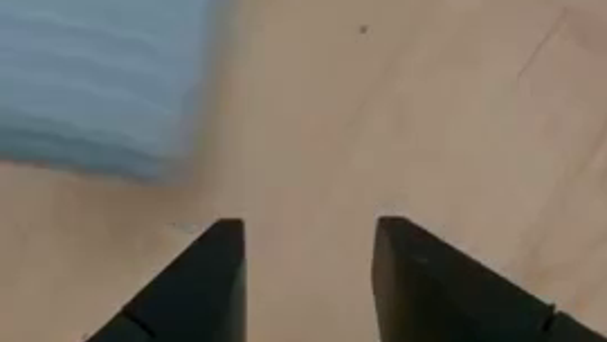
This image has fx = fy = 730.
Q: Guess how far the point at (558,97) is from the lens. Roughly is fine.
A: Somewhere near 0.18 m.
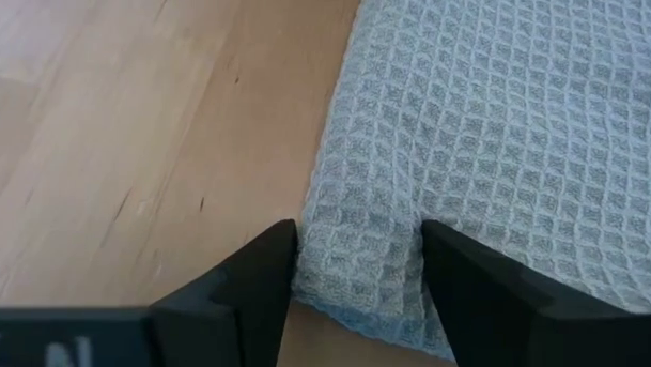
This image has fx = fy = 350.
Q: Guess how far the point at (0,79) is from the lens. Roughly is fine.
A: Somewhere near 0.10 m.
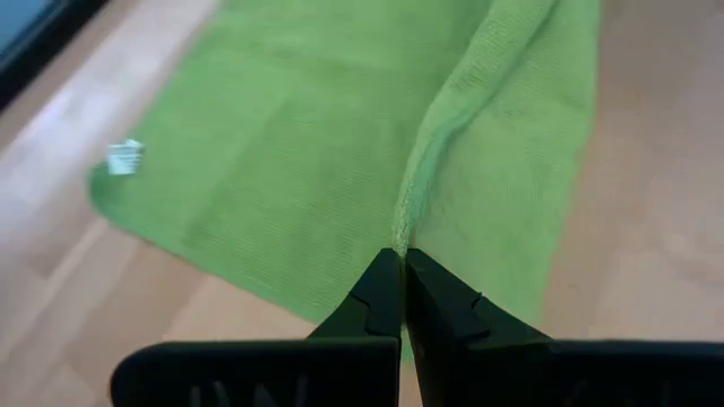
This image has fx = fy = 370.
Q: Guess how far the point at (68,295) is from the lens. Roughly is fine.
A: Somewhere near 0.22 m.
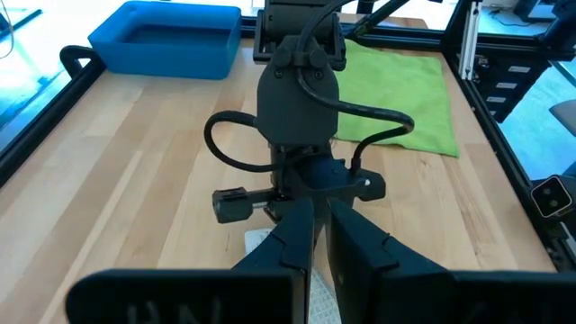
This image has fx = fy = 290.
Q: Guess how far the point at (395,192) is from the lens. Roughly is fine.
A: Somewhere near 0.41 m.
